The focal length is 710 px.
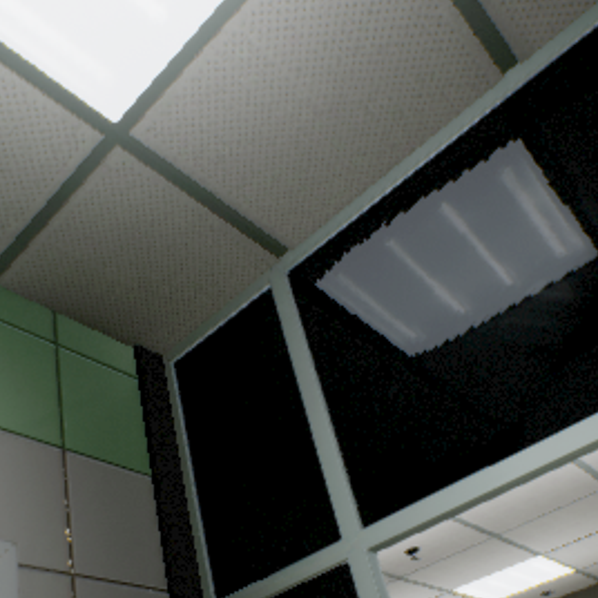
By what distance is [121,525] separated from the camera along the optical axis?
2.48 metres

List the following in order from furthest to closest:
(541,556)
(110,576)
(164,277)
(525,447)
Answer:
(541,556) → (164,277) → (110,576) → (525,447)

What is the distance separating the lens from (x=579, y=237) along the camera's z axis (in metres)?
2.31

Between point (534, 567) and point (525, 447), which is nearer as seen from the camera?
point (525, 447)

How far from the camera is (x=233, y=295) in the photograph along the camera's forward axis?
3149 mm

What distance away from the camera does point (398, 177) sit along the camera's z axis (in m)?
2.84

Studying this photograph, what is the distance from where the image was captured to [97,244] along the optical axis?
275 centimetres

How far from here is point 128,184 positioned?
8.54ft

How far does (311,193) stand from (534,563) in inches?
222

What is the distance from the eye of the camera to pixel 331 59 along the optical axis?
98.0 inches

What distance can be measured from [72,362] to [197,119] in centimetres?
106

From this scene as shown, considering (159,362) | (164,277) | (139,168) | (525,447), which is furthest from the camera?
(159,362)

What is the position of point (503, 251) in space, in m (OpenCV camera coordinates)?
(0.63, -0.12, 2.45)

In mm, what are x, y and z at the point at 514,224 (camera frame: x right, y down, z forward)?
(662, -200, 2470)

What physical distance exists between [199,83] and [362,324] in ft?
3.19

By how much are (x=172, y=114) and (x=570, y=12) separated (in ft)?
4.21

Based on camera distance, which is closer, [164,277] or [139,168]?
[139,168]

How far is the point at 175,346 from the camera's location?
10.8 feet

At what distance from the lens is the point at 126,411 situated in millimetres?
2912

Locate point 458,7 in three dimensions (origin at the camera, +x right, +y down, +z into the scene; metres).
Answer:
(0.46, -0.84, 2.51)

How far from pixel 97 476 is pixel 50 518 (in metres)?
0.32

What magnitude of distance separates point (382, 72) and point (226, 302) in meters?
1.10

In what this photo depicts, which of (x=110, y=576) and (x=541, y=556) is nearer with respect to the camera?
(x=110, y=576)
